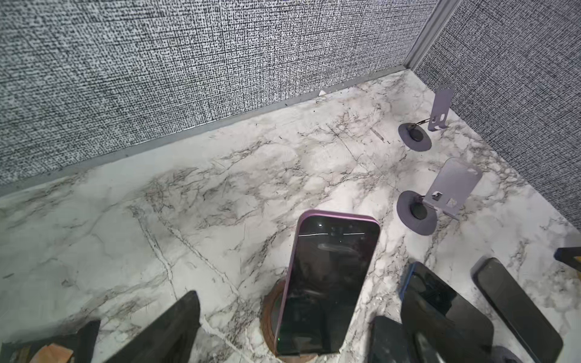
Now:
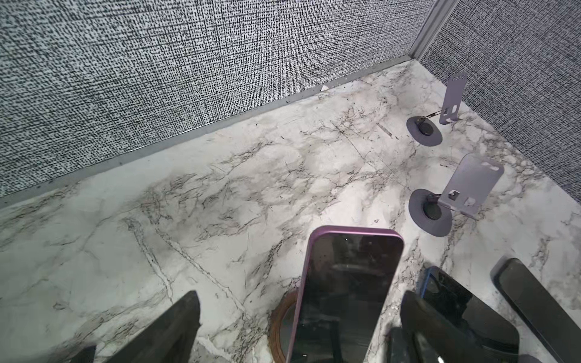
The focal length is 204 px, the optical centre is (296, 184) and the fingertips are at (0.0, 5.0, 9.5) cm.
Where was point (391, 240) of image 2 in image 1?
[369, 225]
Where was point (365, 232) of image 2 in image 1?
[344, 216]
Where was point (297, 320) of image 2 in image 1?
[284, 303]
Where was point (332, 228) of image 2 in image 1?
[316, 211]
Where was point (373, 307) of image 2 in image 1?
[352, 290]
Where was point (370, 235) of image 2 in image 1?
[349, 220]
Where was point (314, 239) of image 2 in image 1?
[301, 223]
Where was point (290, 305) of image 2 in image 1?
[281, 291]
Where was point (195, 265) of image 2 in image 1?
[194, 251]
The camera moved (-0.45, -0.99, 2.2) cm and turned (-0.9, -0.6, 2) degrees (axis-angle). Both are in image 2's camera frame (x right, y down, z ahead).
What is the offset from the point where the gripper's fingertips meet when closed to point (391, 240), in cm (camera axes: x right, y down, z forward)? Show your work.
Match in image 1: (369, 225)
Lens distortion: small
With the camera's turn undone = (369, 225) rotated by (0.9, 0.6, -2) degrees = (373, 219)
Disparity in y = 219 - 240 = -21 px
Pixels from centre = 219 - 184 = 35 px
Depth = (focal length * move down - pixels from centre * move ahead) / disparity = (204 * (-0.99) - 35 * 2.2) / (-21) = (-201.96 - 77) / (-21) = -278.96 / (-21) = 13.3 cm
Right of the camera ~ 6.2 cm
Down from the camera ~ 3.4 cm
Offset = (right, down, depth) - fingertips = (6.2, 3.4, 13.3) - (0.0, 5.0, 9.5) = (6.2, -1.6, 3.8) cm
Would the fingertips close on that exact spot? no
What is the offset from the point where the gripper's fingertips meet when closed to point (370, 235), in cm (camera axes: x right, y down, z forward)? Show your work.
Match in image 1: (349, 220)
Lens distortion: small
With the camera's turn undone = (349, 220) rotated by (0.9, 0.6, -2) degrees = (352, 215)
Disparity in y = 215 - 235 = -20 px
Pixels from centre = 215 - 184 = 31 px
Depth = (focal length * move down - pixels from centre * move ahead) / disparity = (204 * (-0.99) - 31 * 2.2) / (-20) = (-201.96 - 68.2) / (-20) = -270.16 / (-20) = 13.5 cm
Right of the camera ~ 4.9 cm
Down from the camera ~ 3.2 cm
Offset = (right, down, depth) - fingertips = (4.9, 3.2, 13.5) - (0.0, 5.0, 9.5) = (4.9, -1.8, 4.0) cm
Would the fingertips close on that exact spot? no
